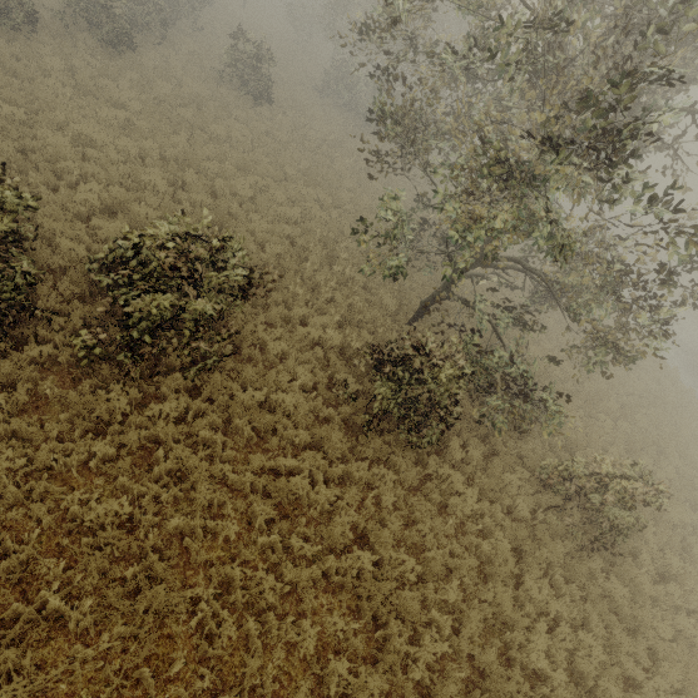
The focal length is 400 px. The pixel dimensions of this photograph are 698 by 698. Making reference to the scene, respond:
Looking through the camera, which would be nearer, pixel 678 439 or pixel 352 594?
pixel 352 594

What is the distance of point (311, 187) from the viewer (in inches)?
641

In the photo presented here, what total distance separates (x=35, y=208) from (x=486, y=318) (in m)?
9.77

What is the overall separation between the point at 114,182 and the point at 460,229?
9731 millimetres

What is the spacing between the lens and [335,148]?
21520 mm

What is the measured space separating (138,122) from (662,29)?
48.1 feet

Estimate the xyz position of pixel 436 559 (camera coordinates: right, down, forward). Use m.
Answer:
(1.79, 4.26, 7.85)

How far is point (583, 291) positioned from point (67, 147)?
48.0 feet

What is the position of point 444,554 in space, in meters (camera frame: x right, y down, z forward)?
(1.95, 4.18, 7.90)

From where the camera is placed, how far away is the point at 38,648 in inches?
192

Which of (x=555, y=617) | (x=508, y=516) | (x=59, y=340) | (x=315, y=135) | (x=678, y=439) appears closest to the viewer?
(x=59, y=340)

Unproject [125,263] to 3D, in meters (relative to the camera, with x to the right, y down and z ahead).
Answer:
(-4.24, -1.61, 7.97)

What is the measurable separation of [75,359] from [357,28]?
990cm

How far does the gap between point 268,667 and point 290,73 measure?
32392mm

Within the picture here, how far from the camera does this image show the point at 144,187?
12140 mm

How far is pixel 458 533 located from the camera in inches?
343

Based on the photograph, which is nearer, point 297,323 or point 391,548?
point 391,548

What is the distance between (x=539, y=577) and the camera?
8360 mm

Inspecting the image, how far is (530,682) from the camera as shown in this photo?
23.3 ft

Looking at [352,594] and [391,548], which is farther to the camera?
[391,548]

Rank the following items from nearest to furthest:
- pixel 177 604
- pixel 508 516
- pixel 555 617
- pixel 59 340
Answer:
pixel 177 604 → pixel 59 340 → pixel 555 617 → pixel 508 516

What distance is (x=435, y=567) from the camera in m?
7.36

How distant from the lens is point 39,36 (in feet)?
50.2
